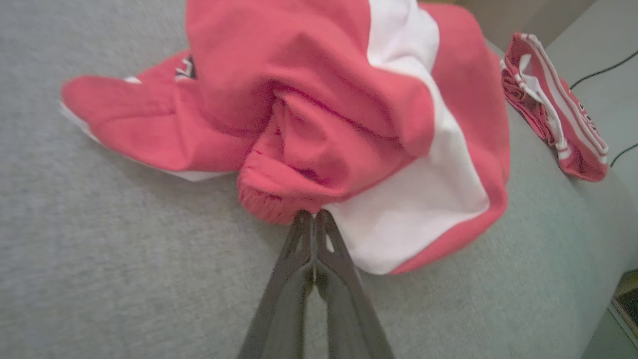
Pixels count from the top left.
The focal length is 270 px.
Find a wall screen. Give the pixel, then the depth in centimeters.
There isn't a wall screen in this view.

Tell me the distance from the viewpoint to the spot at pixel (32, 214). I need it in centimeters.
Roughly 8.4cm from the viewpoint.

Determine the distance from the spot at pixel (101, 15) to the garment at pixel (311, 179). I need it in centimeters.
roughly 15.2cm

